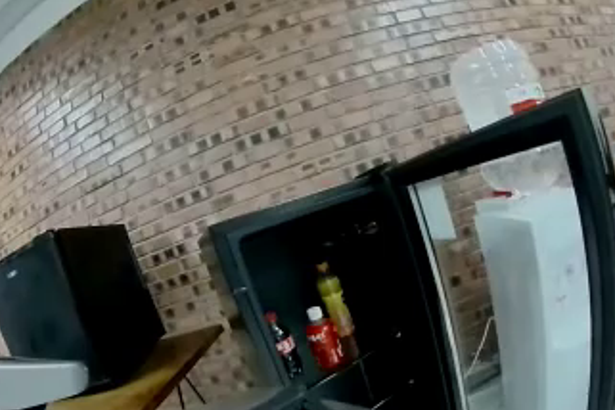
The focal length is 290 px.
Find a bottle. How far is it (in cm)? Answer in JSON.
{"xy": [320, 334], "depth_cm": 62.9}
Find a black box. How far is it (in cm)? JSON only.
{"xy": [69, 296], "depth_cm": 67.6}
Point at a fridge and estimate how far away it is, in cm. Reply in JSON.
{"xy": [397, 234], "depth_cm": 57.4}
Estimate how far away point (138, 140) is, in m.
1.11
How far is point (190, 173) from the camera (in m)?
1.11
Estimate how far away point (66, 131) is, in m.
1.13
